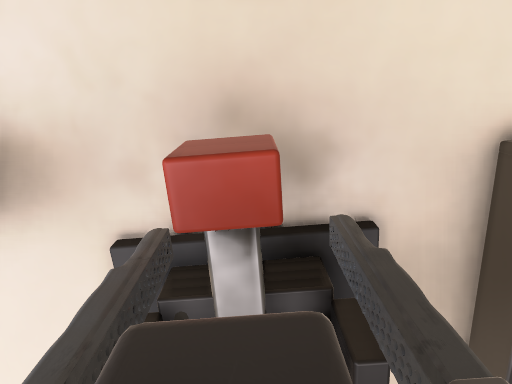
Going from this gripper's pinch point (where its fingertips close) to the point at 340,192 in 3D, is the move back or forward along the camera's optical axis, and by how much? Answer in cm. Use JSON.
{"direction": "forward", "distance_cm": 4.0}

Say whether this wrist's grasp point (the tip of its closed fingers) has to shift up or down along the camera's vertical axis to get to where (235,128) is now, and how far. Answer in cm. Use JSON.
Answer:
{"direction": "up", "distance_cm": 6.1}

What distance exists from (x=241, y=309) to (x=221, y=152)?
69 mm

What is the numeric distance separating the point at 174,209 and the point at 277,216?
36 mm

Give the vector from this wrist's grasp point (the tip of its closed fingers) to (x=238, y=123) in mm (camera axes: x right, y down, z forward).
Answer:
(-7, -64, 26)

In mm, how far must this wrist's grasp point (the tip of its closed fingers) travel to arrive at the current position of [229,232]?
42

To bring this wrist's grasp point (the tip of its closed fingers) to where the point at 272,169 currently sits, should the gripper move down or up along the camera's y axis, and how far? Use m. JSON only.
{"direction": "up", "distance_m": 0.030}

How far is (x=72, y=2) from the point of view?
6.79 inches

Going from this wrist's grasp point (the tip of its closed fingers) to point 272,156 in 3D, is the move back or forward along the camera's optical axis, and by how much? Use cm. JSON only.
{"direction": "back", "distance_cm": 5.9}

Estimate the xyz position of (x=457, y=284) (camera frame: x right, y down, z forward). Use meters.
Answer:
(0.142, 0.065, 0.229)

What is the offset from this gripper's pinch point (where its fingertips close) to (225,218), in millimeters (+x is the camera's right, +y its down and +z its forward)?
(-8, -14, -53)

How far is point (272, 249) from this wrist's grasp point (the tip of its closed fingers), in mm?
42

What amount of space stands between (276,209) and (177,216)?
0.035 m

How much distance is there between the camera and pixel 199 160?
0.108 metres

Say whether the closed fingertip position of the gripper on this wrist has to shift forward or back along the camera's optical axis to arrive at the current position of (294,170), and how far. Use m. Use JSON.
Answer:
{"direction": "forward", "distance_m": 0.035}

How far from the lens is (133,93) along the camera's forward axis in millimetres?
187

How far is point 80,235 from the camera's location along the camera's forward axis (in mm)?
214

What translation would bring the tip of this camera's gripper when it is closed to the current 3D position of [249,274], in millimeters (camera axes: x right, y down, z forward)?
(0, 11, -35)

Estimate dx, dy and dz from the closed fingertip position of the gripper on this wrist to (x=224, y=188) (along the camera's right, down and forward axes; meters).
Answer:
(-0.008, -0.024, -0.056)

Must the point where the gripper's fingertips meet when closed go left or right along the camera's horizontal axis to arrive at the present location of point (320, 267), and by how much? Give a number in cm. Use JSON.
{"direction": "right", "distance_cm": 4.1}
